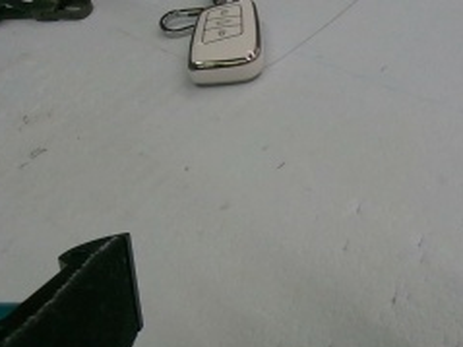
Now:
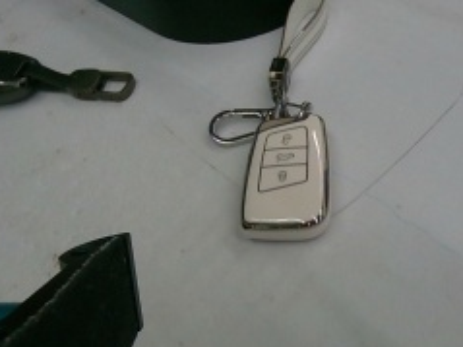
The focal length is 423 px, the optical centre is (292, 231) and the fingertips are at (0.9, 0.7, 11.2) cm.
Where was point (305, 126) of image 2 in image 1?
[238, 4]
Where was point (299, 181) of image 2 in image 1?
[236, 34]
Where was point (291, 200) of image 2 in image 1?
[230, 46]
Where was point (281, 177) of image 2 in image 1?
[221, 33]
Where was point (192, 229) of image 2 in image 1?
[148, 87]
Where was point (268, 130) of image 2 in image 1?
[208, 10]
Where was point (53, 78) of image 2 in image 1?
[16, 4]
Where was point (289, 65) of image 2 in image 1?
out of view
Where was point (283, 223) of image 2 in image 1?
[225, 60]
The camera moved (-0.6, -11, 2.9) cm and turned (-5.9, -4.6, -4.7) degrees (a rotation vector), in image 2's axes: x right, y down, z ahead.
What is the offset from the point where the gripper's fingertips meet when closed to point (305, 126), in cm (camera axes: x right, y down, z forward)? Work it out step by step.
Match in image 1: (238, 4)
Lens distortion: small
Without the rotation = (238, 4) rotated by (5.9, 4.6, 4.7) degrees = (292, -57)
Disparity in y = -57 - 126 = -183 px
Pixels from centre = -57 - 231 = -288 px
Depth = (focal length × move down - pixels from centre × move ahead) / disparity = (423 × (-11) - (-288) × 2.9) / (-183) = (-4653 - (-835.2)) / (-183) = -3817.8 / (-183) = 20.9 cm
Right of the camera = (x - centre x) × depth / focal length = (305 - 292) × 20.9 / 423 = 0.6 cm
Down from the camera = (y - centre y) × depth / focal length = (126 - 231) × 20.9 / 423 = -5.2 cm
From the fingertips = (right, down, depth) - fingertips = (0.6, -5.2, 20.9) - (0.9, 0.7, 11.2) = (-0.3, -5.9, 9.7) cm
Between the fingers? no
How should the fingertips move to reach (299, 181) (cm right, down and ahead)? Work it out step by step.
Match in image 1: (236, 34)
Lens distortion: small
Without the rotation = (236, 34) rotated by (5.9, 4.6, 4.7) degrees = (287, -23)
Disparity in y = -23 - 181 = -204 px
Pixels from centre = -23 - 231 = -254 px
Depth = (focal length × move down - pixels from centre × move ahead) / disparity = (423 × (-11) - (-254) × 2.9) / (-204) = (-4653 - (-736.6)) / (-204) = -3916.4 / (-204) = 19.2 cm
Right of the camera = (x - centre x) × depth / focal length = (299 - 292) × 19.2 / 423 = 0.3 cm
Down from the camera = (y - centre y) × depth / focal length = (181 - 231) × 19.2 / 423 = -2.3 cm
From the fingertips = (right, down, depth) - fingertips = (0.3, -2.3, 19.2) - (0.9, 0.7, 11.2) = (-0.6, -3.0, 8.0) cm
Between the fingers? no
